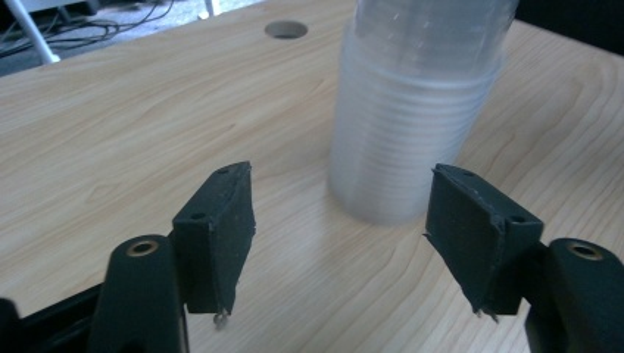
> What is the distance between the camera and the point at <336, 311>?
Around 16.1 centimeters.
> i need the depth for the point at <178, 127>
Around 25.0 centimeters.
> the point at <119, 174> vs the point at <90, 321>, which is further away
The point at <119, 174>.
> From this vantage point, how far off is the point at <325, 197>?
Around 20.9 centimeters.
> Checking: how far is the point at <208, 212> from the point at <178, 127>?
Around 20.0 centimeters.
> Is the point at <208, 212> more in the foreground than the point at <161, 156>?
Yes.
